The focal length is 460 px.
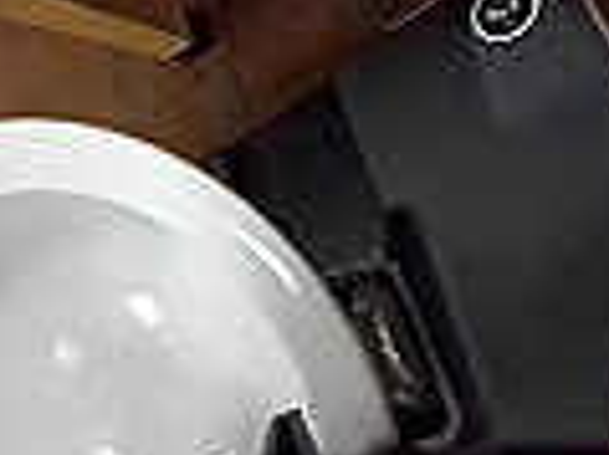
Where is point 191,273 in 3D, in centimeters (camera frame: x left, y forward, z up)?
(3.7, 14.7, -1.5)

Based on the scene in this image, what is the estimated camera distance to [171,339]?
0.530ft

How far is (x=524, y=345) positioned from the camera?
426 millimetres

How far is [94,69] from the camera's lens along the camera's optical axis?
1.134m

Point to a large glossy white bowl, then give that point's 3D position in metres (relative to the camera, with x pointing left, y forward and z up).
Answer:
[69,334], at (0.086, 0.161, -0.039)

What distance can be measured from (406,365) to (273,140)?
35.2 cm

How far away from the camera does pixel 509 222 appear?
1.431 ft

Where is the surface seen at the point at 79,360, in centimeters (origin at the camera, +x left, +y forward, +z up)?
(8.4, 16.4, -5.0)

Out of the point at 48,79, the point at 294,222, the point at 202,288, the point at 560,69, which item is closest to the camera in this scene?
the point at 202,288

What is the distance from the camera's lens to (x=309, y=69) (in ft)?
2.758

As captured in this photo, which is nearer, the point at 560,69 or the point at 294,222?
the point at 560,69

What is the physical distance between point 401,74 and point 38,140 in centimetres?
41.6

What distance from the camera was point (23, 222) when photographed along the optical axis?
138 millimetres

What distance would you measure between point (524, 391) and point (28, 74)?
1.433 metres

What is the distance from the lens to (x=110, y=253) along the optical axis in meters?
0.146

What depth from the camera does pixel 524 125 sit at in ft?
1.403

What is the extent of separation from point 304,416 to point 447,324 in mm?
347

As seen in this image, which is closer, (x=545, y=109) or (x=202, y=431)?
(x=202, y=431)
